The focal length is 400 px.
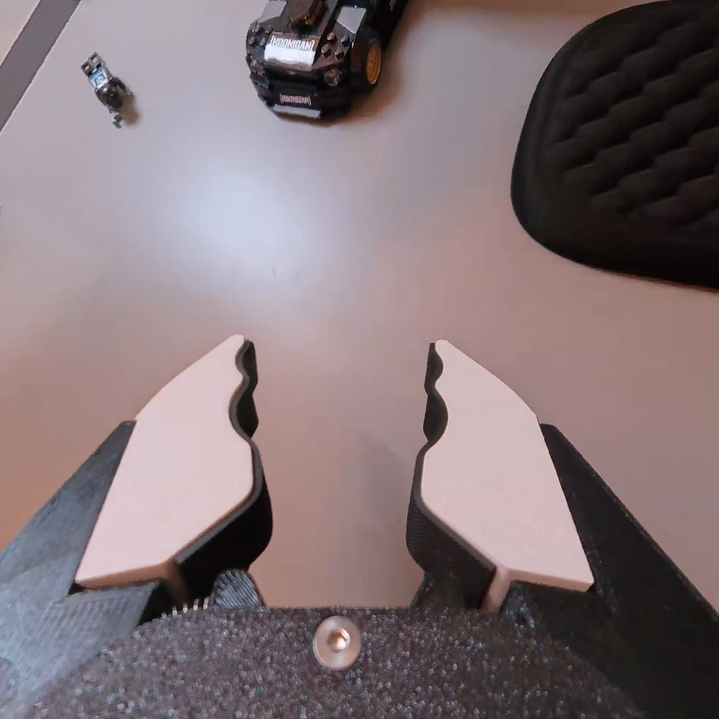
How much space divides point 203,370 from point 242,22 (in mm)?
295

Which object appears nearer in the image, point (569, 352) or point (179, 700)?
point (179, 700)

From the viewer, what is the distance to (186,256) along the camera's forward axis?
9.69 inches

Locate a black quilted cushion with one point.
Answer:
(679, 144)

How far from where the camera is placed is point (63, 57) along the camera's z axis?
31.4cm

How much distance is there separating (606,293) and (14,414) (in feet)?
1.158

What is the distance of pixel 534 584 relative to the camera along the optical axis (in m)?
0.060

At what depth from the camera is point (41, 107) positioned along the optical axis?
0.308 meters

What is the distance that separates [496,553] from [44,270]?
13.15 inches

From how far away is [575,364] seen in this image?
7.22 inches

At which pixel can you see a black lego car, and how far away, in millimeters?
[322,16], 218 millimeters

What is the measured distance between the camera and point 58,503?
67 mm

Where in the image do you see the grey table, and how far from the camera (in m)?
(230, 230), 0.242 m

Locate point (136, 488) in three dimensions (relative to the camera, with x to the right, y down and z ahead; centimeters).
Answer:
(-4.1, 2.4, 7.0)

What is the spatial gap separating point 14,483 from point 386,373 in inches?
9.65

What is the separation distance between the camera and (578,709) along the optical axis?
0.144 ft

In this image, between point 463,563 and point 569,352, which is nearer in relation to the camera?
point 463,563

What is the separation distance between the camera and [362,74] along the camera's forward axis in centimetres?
22.1

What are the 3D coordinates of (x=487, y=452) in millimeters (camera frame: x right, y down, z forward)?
(27, 20, 84)

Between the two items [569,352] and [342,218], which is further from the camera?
[342,218]
